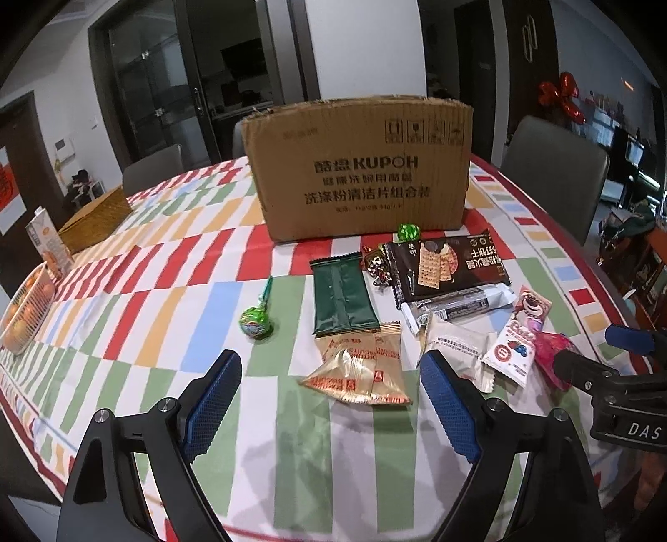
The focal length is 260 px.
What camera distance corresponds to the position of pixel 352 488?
120 millimetres

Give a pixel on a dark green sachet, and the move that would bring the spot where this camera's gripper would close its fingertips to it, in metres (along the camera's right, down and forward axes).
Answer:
[341, 295], offset (0.010, -0.024, 0.093)

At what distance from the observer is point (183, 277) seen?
29.1 cm

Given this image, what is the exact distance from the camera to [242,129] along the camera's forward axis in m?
0.21

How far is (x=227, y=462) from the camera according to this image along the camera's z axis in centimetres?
13.7

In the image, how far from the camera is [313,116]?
19.9 centimetres

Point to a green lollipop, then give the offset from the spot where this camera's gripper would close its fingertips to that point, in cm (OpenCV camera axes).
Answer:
(255, 321), offset (-6.0, -0.4, 7.0)

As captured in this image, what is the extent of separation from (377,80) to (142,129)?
5.414 feet

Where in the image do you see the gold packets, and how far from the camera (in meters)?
(358, 370), 0.143 meters

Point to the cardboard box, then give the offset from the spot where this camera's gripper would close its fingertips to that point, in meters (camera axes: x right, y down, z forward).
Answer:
[363, 167], offset (0.033, -0.149, 0.104)

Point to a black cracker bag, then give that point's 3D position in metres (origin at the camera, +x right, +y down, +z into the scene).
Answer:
[446,262], at (0.106, -0.019, 0.218)

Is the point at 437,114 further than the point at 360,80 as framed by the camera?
No

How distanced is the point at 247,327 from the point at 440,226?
9.41 inches

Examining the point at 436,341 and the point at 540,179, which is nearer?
the point at 436,341

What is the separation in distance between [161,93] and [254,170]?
70.66 inches

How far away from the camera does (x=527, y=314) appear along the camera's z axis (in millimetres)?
171

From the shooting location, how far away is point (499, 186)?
1.207ft

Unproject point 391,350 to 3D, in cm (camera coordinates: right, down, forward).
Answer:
(4.0, 4.4, 16.2)

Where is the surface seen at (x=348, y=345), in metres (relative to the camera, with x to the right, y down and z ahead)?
(0.011, 0.039, 0.156)

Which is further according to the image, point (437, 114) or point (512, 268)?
point (512, 268)

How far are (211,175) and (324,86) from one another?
3.130 ft

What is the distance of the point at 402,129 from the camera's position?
0.20 meters

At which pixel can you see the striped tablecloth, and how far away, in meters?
(167, 292), 0.275 meters
